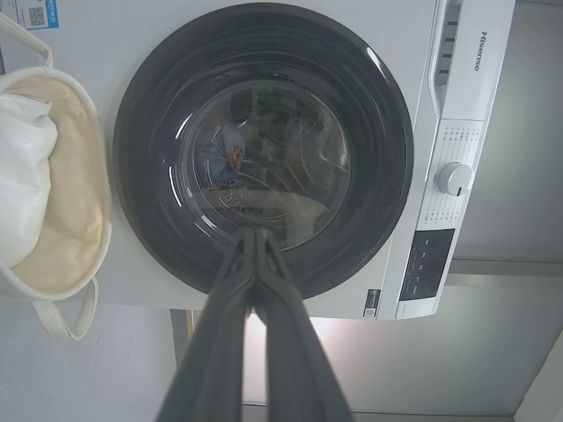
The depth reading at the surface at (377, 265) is fifty-five centimetres.
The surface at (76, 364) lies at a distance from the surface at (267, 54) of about ninety-two centimetres.
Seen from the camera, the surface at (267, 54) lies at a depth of forty-two centimetres.
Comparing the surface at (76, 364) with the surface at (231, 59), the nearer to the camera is the surface at (231, 59).
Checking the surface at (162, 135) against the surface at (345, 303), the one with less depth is the surface at (162, 135).
